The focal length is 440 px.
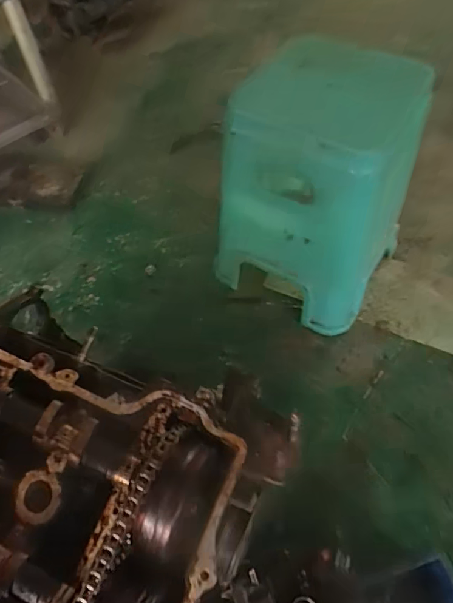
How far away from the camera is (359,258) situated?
0.821 metres

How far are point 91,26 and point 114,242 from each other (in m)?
0.846

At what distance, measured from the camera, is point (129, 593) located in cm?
64.1

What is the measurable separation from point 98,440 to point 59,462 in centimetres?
3.8

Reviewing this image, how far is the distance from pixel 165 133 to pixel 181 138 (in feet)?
0.213

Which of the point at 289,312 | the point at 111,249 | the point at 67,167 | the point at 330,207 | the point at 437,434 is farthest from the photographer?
the point at 67,167

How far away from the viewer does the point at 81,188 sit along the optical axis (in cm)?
129.5

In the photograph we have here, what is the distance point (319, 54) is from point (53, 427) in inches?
30.26

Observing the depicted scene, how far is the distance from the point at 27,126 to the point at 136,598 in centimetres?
119.3

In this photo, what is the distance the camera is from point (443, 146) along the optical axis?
116.5 centimetres

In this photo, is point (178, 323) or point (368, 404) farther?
point (178, 323)

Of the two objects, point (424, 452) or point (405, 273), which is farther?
point (405, 273)

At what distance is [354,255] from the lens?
0.820 meters

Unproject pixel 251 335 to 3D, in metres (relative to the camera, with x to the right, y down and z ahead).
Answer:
(0.058, 0.080, 1.022)

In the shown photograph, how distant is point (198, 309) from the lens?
1.066 metres

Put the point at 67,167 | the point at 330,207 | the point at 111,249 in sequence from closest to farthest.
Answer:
the point at 330,207, the point at 111,249, the point at 67,167

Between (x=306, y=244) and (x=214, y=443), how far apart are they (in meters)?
0.587

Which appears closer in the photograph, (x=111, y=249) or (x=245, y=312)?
(x=245, y=312)

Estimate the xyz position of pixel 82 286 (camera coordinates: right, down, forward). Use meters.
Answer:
(-0.363, -0.039, 1.114)

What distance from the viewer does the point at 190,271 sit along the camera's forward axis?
44.31 inches

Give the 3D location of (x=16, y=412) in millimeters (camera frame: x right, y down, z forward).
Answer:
(-180, 95, 378)

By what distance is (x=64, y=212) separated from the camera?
1.249 m

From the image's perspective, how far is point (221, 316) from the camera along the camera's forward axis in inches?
41.24
